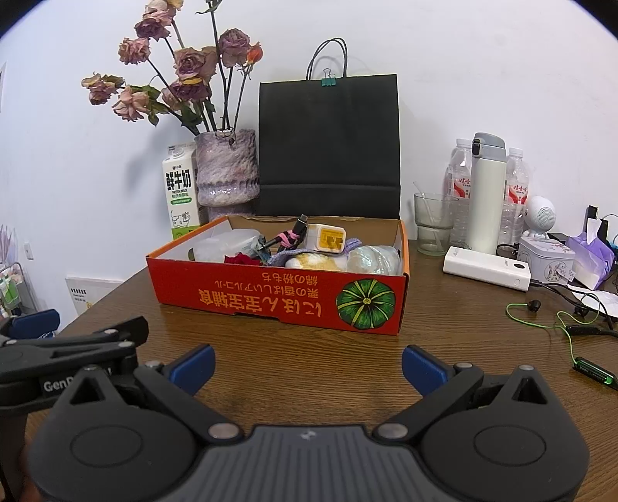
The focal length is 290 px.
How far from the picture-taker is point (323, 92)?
1.418 ft

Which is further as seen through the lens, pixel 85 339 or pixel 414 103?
pixel 414 103

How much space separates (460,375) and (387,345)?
20.8 centimetres

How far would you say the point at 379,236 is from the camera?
0.47 m

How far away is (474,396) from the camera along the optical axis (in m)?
0.08

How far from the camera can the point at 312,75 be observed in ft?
1.63

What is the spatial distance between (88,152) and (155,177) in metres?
0.33

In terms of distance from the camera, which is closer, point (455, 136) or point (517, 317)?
point (517, 317)

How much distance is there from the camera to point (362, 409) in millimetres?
209

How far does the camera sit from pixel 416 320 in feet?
1.04

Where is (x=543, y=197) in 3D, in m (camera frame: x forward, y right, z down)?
(0.460, 0.516, -0.179)

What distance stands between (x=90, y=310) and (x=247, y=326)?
11.17 inches

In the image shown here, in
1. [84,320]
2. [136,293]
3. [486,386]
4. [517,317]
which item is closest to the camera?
[486,386]

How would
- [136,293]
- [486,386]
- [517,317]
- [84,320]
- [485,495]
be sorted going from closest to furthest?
[485,495]
[486,386]
[517,317]
[84,320]
[136,293]

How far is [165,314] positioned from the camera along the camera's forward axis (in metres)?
0.35

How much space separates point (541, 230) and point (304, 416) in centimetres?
61.9

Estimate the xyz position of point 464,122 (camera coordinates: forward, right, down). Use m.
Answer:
(0.479, 0.325, -0.330)

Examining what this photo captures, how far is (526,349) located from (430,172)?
42.7 centimetres

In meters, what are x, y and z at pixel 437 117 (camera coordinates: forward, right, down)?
(0.489, 0.265, -0.335)

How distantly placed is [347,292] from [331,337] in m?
0.05

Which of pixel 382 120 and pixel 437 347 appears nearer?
pixel 437 347

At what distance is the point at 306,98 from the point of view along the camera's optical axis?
0.44 meters

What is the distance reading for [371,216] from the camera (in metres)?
0.49
